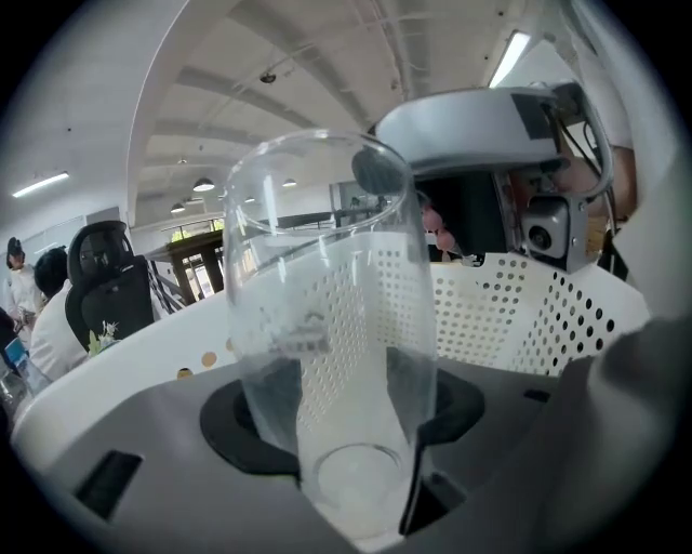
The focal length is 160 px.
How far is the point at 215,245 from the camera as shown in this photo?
0.610 metres

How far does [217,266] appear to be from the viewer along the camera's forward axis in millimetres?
637

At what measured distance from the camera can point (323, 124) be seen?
3.558 m
